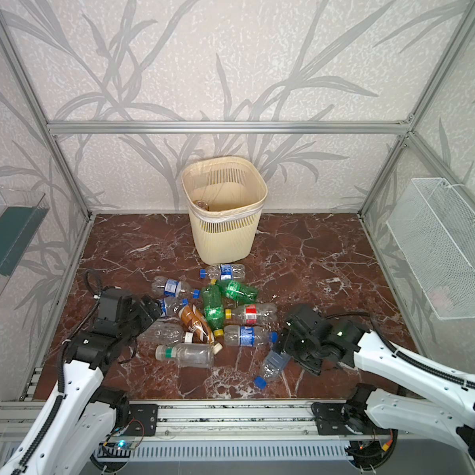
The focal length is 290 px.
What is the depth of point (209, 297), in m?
0.926
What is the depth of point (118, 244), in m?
1.141
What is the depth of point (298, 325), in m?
0.643
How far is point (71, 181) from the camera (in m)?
1.115
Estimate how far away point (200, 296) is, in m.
0.957
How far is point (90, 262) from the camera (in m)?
1.086
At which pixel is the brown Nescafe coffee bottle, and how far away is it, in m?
(192, 314), 0.883 m
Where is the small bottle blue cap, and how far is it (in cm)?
(220, 272), 101.0 cm
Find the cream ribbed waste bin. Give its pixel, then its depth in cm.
(226, 197), 110.5 cm
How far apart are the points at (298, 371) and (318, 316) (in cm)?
28.9
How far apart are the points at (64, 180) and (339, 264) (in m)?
1.080
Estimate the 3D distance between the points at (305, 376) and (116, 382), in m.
0.535
